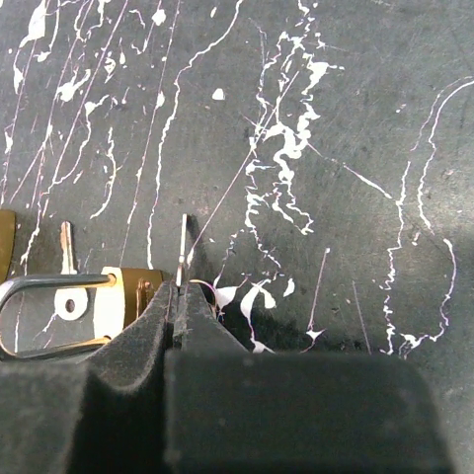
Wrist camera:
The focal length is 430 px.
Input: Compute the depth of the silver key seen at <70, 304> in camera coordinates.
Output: 18.8 cm
